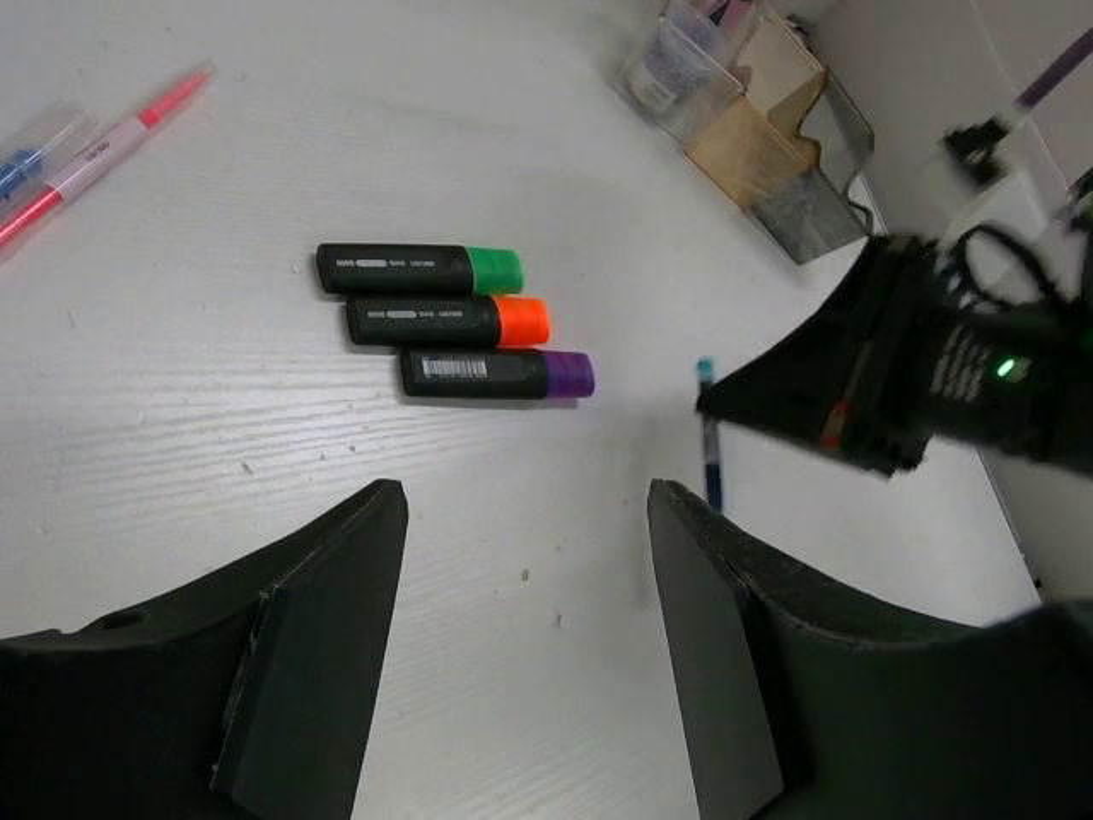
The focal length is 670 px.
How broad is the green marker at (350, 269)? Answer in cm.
2.4

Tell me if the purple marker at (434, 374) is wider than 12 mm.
yes

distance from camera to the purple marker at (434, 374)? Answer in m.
0.306

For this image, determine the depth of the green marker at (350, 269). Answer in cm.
29.8

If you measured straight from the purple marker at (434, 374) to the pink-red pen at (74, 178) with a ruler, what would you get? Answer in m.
0.155

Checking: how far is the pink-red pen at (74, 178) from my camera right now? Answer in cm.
24.8

